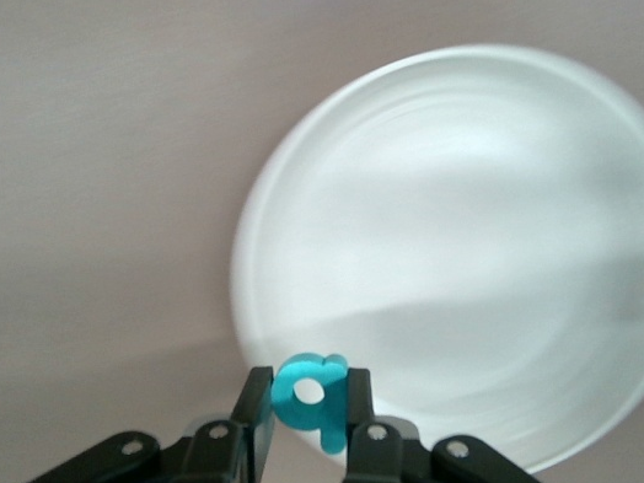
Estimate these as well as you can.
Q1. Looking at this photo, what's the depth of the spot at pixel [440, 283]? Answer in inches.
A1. It's about 8.8 in away.

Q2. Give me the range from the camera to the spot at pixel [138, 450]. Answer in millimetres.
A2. The spot at pixel [138, 450] sits about 113 mm away.

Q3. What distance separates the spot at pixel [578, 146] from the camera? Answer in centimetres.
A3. 20.2 cm or so.

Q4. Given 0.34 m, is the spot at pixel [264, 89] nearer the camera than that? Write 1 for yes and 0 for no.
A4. 1

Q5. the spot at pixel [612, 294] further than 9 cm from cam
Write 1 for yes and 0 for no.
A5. 1

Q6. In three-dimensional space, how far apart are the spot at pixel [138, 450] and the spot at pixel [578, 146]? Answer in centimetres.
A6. I'd say 20.0 cm.

